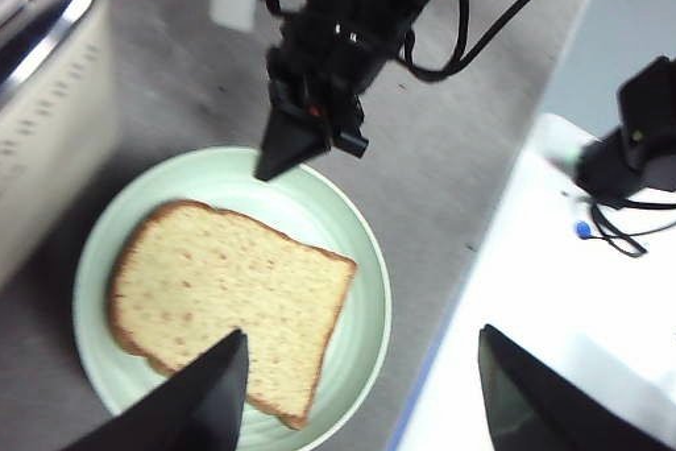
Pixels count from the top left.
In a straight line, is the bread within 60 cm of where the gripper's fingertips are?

Yes.

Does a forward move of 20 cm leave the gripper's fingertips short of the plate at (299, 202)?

Yes.

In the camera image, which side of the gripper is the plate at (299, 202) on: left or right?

left

